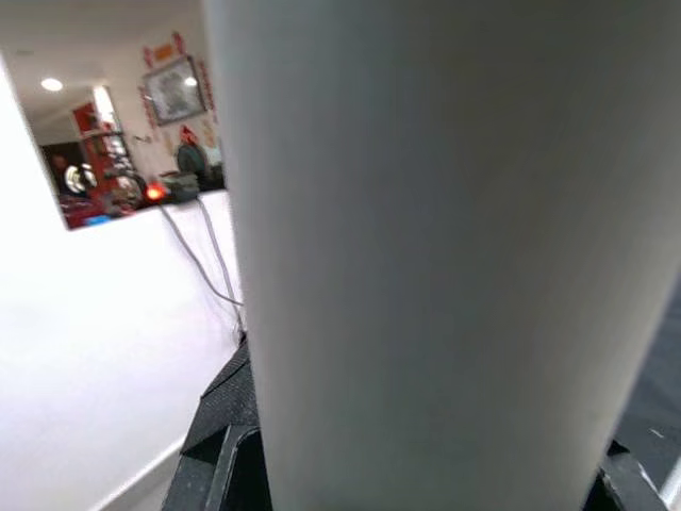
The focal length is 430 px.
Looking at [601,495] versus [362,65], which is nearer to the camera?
[362,65]

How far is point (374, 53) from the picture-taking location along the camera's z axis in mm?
39

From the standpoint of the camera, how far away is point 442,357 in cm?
4.6

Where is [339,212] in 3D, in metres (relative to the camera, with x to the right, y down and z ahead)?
(0.000, -0.004, 0.043)

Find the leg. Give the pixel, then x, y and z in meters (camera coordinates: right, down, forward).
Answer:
[426, 257], at (0.009, 0.001, 0.042)

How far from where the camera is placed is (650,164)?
0.134 ft

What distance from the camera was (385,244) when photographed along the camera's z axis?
43 millimetres

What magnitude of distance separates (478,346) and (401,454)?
18 mm

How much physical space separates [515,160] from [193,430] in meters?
0.063

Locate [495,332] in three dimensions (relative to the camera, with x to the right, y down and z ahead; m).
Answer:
(0.016, 0.009, 0.045)

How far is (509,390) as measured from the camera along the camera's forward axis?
47 millimetres

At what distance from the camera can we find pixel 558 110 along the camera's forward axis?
39 mm

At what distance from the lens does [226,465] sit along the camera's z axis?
0.061 metres

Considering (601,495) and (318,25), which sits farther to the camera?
(601,495)

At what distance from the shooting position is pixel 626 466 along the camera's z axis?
0.063m

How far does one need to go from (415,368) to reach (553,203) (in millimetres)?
22
